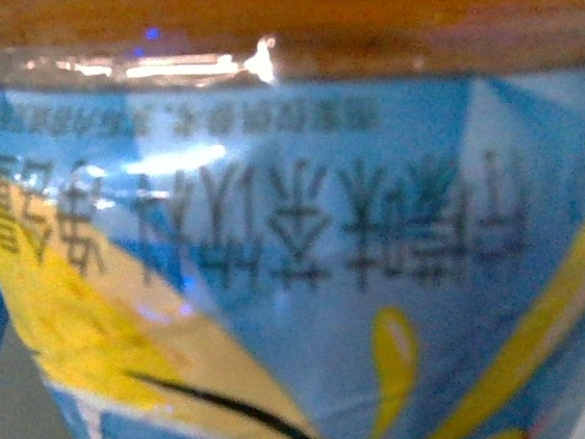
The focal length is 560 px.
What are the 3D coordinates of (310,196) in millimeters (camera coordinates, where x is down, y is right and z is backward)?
(-3, 2, -64)

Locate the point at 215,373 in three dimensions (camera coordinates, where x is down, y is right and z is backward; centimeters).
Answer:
(2.0, -1.0, -7.3)

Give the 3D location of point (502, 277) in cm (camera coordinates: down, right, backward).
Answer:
(0.7, 2.4, -6.8)

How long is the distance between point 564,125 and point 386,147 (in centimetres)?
3.0

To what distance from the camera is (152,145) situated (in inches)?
2.76

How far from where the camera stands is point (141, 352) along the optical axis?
0.065 metres

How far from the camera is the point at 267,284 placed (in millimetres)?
62

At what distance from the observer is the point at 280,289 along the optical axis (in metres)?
0.062

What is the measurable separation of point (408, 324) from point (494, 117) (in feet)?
0.096

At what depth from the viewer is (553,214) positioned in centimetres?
7.4

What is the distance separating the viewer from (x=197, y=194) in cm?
6.5

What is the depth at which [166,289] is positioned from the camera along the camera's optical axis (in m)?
0.063

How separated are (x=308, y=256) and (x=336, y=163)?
0.039 ft

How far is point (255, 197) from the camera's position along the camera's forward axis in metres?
0.065

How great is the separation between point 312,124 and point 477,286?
1.05 inches

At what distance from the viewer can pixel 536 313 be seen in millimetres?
72

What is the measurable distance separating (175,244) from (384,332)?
2.6 cm

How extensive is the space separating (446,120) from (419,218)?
1.5 cm
